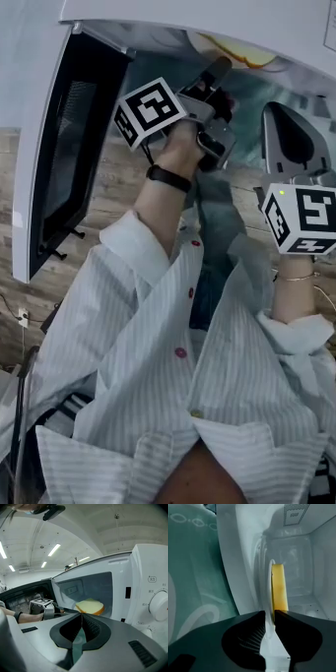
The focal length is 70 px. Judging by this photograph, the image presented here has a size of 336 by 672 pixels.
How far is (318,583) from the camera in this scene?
220 mm

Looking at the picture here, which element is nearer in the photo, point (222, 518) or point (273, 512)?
point (222, 518)

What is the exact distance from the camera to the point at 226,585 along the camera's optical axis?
0.116 meters

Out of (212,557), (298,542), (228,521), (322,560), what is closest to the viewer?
(228,521)

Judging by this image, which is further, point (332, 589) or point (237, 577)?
point (332, 589)

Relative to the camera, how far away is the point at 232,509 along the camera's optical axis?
0.058 metres

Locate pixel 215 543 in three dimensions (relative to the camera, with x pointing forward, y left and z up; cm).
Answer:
(9.5, 5.5, 6.2)

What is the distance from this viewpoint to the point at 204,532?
76mm

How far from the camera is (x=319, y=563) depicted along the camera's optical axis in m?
0.189

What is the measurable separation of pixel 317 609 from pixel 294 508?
311mm

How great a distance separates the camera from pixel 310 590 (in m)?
0.276

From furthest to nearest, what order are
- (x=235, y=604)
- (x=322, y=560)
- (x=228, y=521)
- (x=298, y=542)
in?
(x=298, y=542) > (x=322, y=560) > (x=235, y=604) > (x=228, y=521)

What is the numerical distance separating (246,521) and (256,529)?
0.054m

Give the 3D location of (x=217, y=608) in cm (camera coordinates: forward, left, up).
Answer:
(10.0, 4.6, -2.8)

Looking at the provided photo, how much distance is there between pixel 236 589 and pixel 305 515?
231mm

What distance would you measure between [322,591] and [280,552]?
228 mm

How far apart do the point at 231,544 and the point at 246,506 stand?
0.167ft

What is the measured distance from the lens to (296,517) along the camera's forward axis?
123 mm

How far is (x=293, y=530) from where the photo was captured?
0.643 ft

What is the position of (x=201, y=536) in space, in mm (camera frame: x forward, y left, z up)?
(74, 66, 60)

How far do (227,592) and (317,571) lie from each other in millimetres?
307

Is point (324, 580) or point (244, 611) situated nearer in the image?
point (244, 611)

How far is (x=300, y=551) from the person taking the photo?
0.237 m
